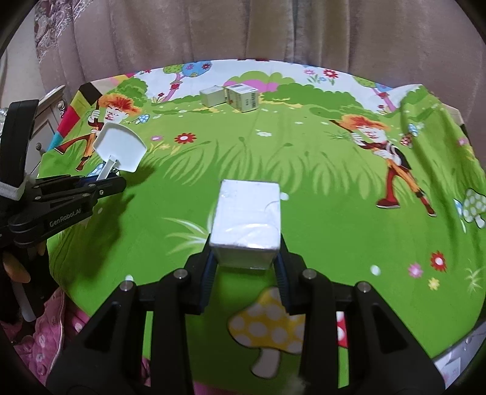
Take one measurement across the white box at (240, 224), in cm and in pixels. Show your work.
Real span ≈ 3.3 cm
Endpoints: (213, 222), (280, 227)
Span in pixels = sqrt((280 - 213)^2 + (227 - 222)^2) = 67 px
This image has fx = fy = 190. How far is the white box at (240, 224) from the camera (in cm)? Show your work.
Distance from the camera = focal length * real span / span in pixels = 190 * 3.3 / 67 = 9.4 cm
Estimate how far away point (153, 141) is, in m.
0.288
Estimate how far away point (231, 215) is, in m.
0.091
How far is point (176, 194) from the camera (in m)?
0.202
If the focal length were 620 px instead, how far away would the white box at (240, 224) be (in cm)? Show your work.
Distance from the camera = focal length * real span / span in pixels = 620 * 3.3 / 67 = 30.5 cm
